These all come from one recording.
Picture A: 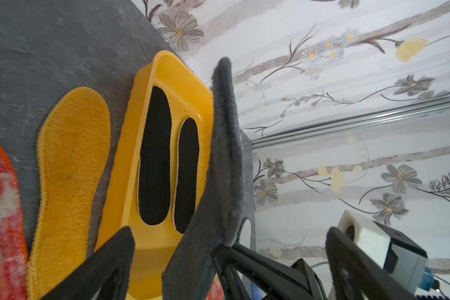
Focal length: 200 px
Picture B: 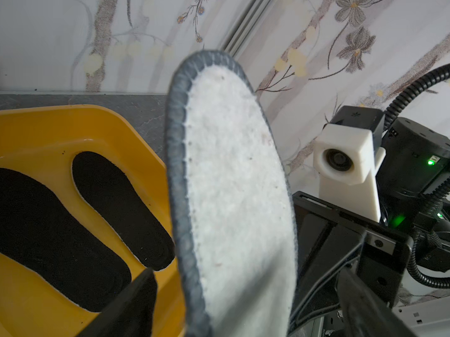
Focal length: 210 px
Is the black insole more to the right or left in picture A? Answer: left
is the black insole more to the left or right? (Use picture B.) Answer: left
